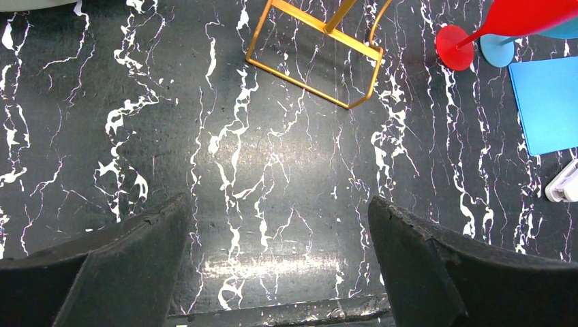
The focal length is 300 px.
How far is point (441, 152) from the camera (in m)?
0.43
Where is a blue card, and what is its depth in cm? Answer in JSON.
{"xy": [544, 78], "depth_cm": 51.0}
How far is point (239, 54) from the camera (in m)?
0.36
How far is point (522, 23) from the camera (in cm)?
35.2
